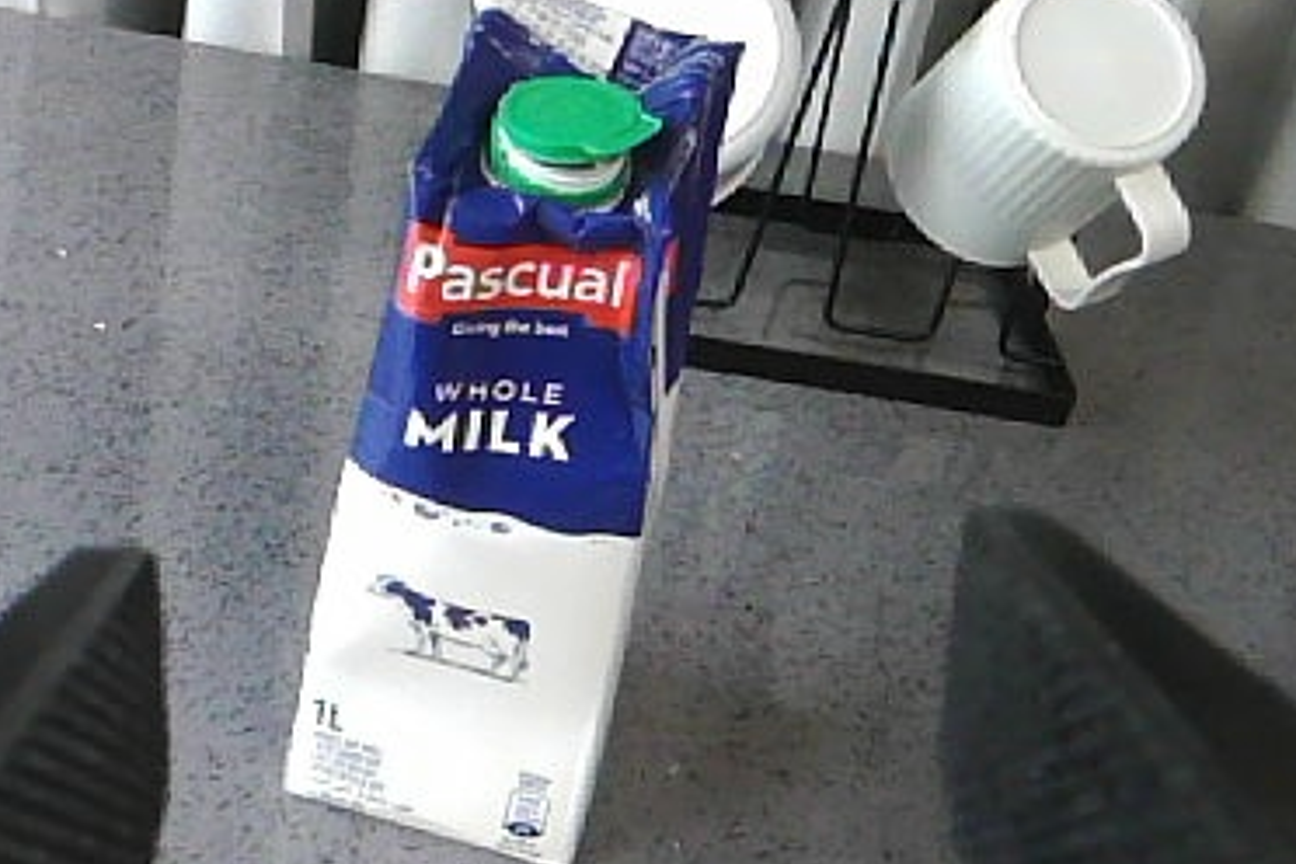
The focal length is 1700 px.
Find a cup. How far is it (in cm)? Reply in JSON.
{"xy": [1050, 113], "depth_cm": 56.6}
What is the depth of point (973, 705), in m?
0.111
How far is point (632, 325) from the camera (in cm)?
36.0
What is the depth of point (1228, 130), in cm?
86.1
